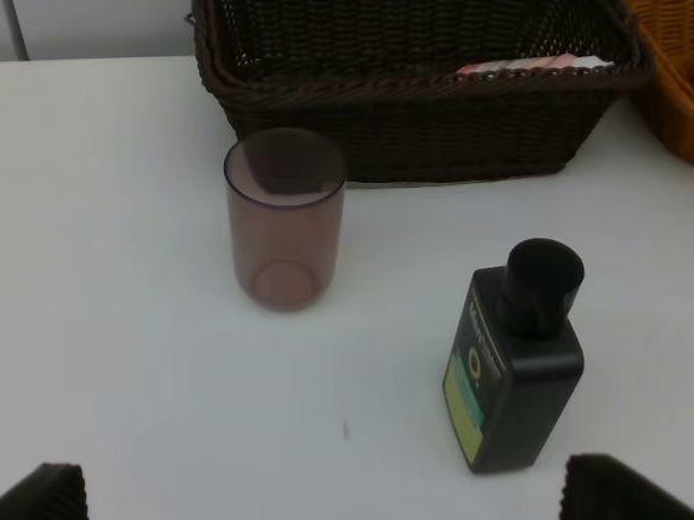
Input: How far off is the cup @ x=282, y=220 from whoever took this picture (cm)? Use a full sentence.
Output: The z-distance from the camera to the cup @ x=282, y=220 is 40.4cm.
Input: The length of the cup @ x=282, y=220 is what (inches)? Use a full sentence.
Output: Judging from the image, the cup @ x=282, y=220 is about 4.3in long.
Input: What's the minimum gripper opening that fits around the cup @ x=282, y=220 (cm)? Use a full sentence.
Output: Width-wise, the cup @ x=282, y=220 comes in at 6.4cm.
